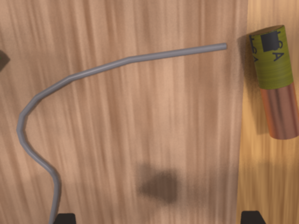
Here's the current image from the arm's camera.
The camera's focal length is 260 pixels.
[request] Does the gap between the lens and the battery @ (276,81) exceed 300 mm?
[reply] No
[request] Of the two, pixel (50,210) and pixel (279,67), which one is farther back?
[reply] That's pixel (50,210).
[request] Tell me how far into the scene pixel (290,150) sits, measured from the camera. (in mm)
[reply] It's roughly 177 mm from the lens.
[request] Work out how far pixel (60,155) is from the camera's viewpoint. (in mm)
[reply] It's about 183 mm away.
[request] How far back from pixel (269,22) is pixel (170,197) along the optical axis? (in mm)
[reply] Estimated 42 mm.
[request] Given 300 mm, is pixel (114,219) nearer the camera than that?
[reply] Yes
